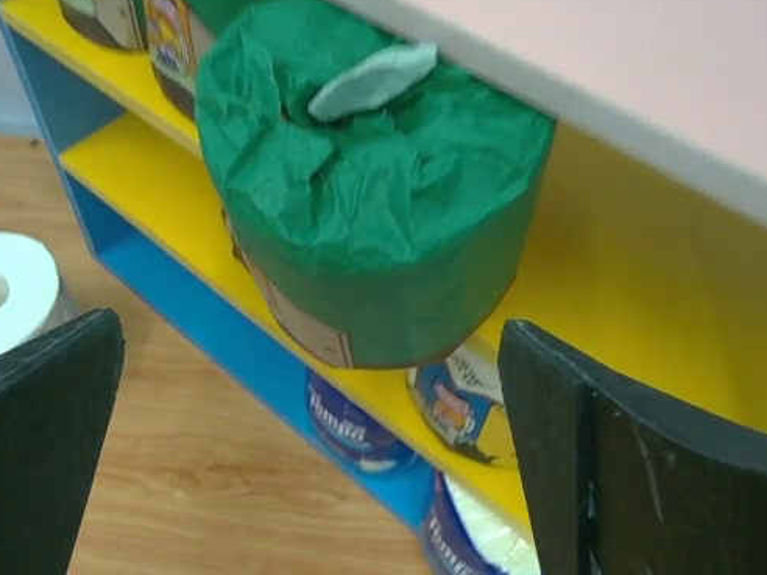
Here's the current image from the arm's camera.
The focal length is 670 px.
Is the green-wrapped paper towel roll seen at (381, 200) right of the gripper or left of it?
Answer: right
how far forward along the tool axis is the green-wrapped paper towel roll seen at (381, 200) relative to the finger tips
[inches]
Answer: 1.8
